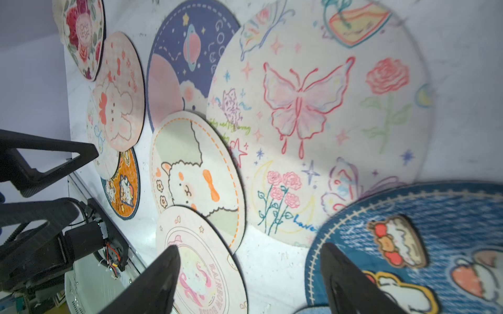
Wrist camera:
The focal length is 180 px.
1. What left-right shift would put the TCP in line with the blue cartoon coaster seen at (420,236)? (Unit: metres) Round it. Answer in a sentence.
The left-right offset of the blue cartoon coaster seen at (420,236) with respect to the end effector is 0.10 m right.
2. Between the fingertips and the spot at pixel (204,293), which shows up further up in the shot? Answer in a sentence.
The fingertips are further up in the shot.
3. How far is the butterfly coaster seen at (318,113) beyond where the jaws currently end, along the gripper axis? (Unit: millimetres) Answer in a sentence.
Looking down the gripper's axis, the fingertips are behind the butterfly coaster seen at (318,113) by 68 mm.
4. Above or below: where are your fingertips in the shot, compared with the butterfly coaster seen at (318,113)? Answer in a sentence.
The fingertips appear below the butterfly coaster seen at (318,113) in the shot.
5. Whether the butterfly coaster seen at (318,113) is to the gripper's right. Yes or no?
Yes.
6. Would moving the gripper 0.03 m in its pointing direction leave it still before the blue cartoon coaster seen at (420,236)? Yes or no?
No.
